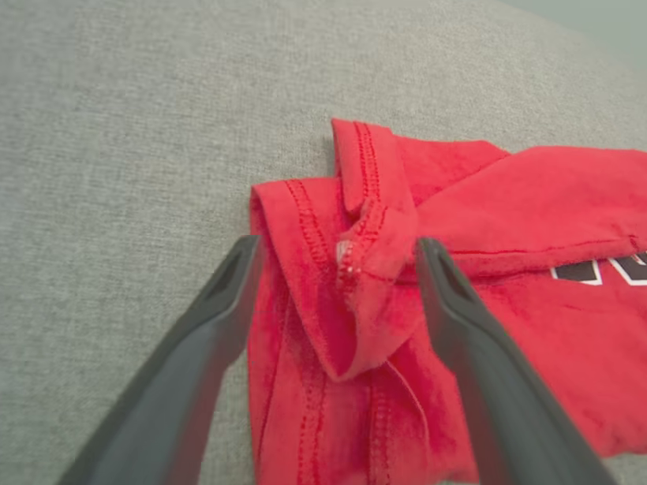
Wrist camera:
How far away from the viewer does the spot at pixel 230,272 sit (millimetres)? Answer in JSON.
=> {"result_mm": 88}
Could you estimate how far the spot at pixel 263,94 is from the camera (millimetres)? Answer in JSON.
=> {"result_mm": 189}
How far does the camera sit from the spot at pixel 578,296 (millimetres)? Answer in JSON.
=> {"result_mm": 176}
